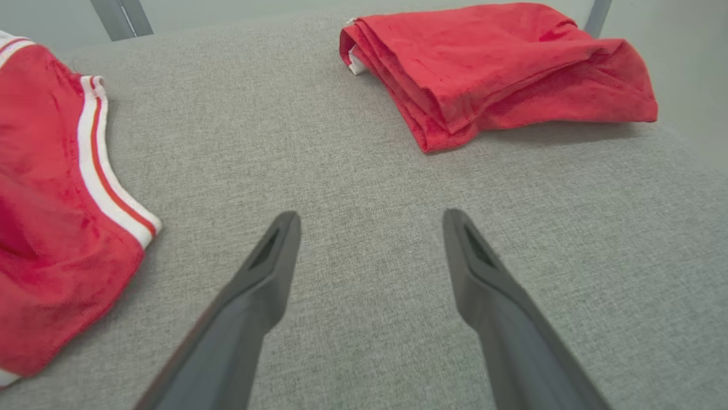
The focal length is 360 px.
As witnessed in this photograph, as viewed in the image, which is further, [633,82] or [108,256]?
[633,82]

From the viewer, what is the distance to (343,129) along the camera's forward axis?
22.3cm

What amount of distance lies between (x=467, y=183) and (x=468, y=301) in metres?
0.12

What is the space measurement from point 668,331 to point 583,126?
0.13 meters

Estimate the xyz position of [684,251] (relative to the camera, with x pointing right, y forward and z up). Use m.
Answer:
(0.162, 0.179, -0.023)

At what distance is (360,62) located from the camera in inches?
10.31

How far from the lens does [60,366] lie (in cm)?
13.9

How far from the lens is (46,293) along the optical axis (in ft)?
0.44

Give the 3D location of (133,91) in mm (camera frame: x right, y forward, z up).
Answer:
(-170, 254, 84)

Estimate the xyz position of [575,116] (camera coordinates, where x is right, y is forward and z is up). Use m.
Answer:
(0.123, 0.206, 0.051)

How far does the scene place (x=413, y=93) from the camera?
215 mm

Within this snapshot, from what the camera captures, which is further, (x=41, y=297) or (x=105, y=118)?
(x=105, y=118)

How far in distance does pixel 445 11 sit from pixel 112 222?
0.24 m

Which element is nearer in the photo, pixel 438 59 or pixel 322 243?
pixel 322 243

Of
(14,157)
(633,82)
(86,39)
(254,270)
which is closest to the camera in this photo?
(254,270)

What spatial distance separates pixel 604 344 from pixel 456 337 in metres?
0.06

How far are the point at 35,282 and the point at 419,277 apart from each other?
0.16 meters

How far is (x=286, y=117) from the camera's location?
231 mm

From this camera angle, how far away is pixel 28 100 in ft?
0.62

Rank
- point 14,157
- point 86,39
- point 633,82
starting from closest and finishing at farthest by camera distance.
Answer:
point 14,157 → point 633,82 → point 86,39

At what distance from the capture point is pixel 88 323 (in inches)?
5.51

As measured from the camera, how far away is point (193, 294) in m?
0.16

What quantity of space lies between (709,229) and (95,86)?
37.6 cm
